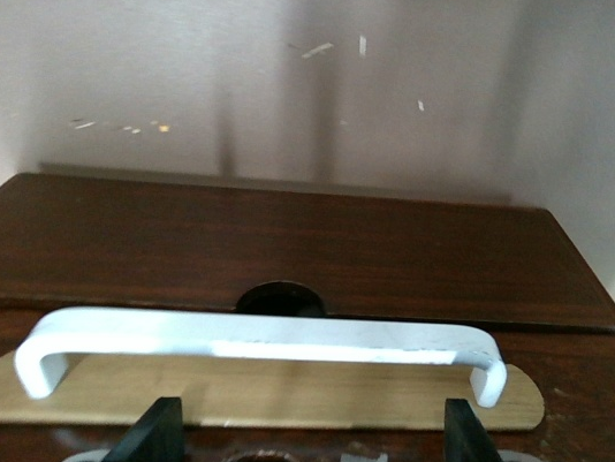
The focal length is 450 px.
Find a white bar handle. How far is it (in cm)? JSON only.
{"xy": [259, 339], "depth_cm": 14.4}
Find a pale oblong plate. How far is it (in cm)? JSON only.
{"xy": [259, 395], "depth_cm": 16.2}
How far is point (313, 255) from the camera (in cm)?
22.8
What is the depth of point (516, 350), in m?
0.194
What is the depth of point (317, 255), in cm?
22.8
